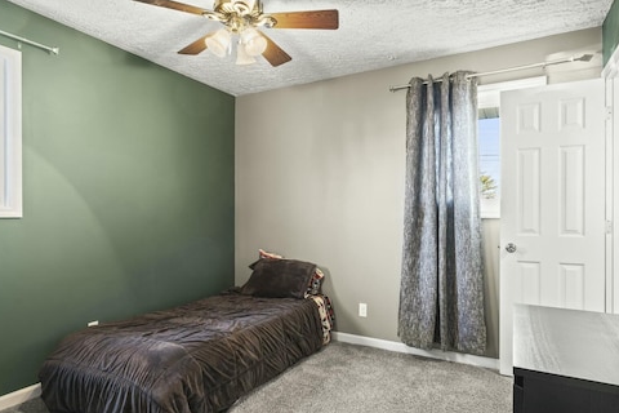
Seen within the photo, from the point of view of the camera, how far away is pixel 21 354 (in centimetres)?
241

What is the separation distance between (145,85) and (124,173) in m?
0.76

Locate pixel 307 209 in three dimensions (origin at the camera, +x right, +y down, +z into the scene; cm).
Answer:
(-2, 4, 383)

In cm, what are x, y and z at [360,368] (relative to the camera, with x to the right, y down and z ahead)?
(40, 126, 295)

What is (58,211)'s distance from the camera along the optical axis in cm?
263

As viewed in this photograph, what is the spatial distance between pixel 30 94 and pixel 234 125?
78.6 inches

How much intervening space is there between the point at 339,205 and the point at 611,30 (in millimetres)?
2275

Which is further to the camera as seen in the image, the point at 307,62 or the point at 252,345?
the point at 307,62

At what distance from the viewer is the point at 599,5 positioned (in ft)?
8.05

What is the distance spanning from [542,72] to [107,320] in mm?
3722

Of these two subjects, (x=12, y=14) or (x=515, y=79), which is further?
(x=515, y=79)

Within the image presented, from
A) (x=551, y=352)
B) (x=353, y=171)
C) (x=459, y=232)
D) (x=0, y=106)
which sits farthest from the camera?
(x=353, y=171)

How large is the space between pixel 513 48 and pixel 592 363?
2673 mm

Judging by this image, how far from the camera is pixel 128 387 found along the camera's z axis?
1.94 m

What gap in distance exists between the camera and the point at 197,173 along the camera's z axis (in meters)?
3.77

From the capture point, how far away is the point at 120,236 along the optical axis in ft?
9.95

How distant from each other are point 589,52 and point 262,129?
2819 mm

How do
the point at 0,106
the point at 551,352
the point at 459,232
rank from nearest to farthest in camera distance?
the point at 551,352, the point at 0,106, the point at 459,232

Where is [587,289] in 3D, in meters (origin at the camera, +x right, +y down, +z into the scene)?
(1.78, 0.54, 2.45)

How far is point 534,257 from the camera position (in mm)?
2615

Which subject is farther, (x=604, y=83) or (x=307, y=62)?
(x=307, y=62)

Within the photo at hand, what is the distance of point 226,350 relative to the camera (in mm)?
2305

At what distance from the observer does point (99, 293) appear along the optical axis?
9.40 feet
